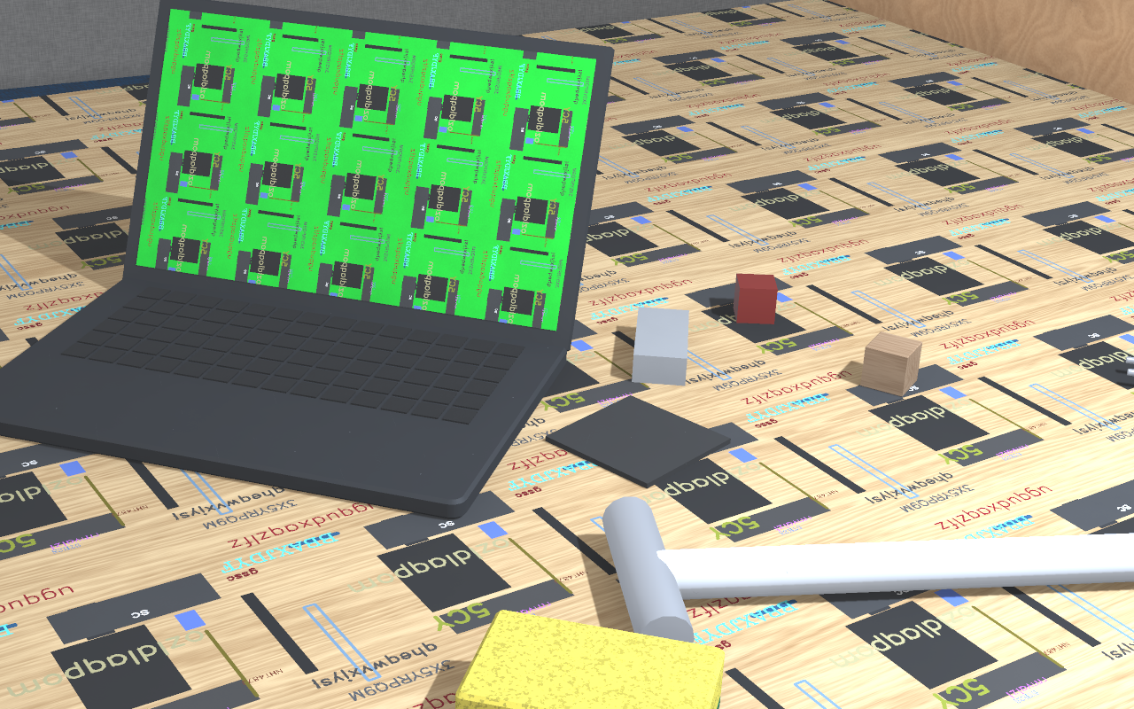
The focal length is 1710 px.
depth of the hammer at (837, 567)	0.851 metres
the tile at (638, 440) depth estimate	0.998 metres
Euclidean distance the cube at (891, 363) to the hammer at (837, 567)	0.248 metres
